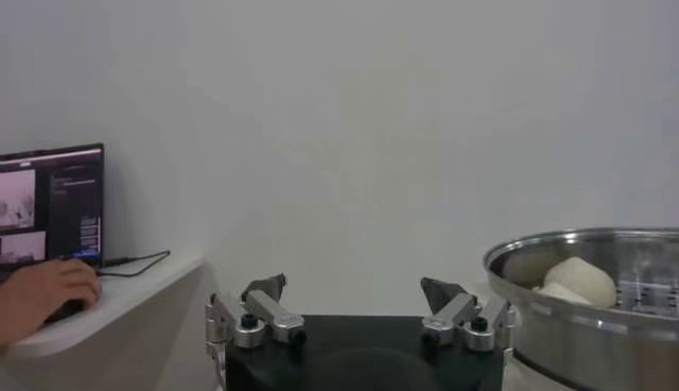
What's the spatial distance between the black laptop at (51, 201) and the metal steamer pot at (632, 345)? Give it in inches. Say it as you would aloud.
Thirty-six inches
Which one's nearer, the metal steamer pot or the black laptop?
The metal steamer pot
